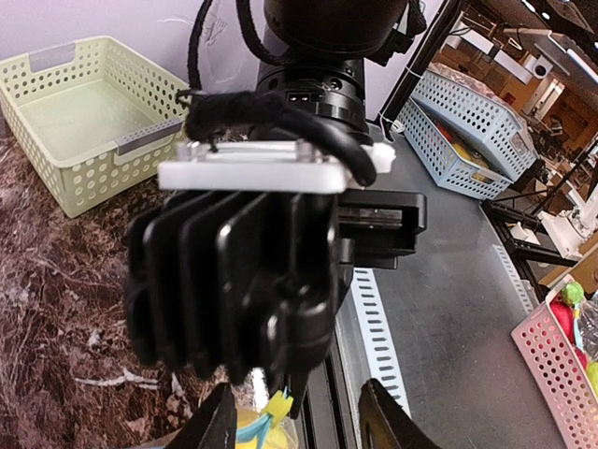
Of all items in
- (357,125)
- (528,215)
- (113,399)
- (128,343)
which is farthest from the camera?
(528,215)

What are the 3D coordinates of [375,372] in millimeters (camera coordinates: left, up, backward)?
(-84, -147, -291)

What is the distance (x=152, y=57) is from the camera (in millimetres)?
525

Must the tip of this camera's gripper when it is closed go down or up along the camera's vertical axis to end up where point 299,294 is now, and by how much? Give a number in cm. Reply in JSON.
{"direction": "up", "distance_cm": 4.5}

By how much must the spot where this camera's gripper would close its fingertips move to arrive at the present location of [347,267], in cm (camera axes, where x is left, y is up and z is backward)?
(-1.7, 3.9, -1.9)

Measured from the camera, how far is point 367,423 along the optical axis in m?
0.082

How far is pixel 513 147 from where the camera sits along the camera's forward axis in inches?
20.24

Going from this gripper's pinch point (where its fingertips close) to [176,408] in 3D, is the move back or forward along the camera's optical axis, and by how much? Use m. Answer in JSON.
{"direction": "forward", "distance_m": 0.120}

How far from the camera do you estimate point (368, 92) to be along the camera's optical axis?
2.112 ft

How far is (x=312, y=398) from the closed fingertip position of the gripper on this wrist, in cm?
19.2

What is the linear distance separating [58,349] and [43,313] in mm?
36

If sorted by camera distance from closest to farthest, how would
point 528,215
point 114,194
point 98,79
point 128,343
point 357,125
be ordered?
1. point 357,125
2. point 128,343
3. point 114,194
4. point 98,79
5. point 528,215

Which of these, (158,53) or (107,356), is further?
(158,53)

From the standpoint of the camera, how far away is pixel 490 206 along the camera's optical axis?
0.619m

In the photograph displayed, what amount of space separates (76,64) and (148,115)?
0.167 meters

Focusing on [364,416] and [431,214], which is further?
[431,214]

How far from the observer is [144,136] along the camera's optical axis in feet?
0.918

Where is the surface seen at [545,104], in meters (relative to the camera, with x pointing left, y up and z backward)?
(-3.647, 1.741, -3.359)

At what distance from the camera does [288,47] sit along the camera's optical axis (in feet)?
0.434

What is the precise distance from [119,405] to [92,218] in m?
0.191

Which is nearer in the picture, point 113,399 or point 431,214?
point 113,399

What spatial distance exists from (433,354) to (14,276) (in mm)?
448

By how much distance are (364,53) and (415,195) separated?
6.1 centimetres

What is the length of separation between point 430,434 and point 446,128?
601 millimetres

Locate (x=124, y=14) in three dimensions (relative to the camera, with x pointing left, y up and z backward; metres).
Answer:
(0.307, 0.390, -0.448)

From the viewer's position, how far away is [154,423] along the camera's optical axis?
198mm

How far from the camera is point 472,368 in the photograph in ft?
1.088
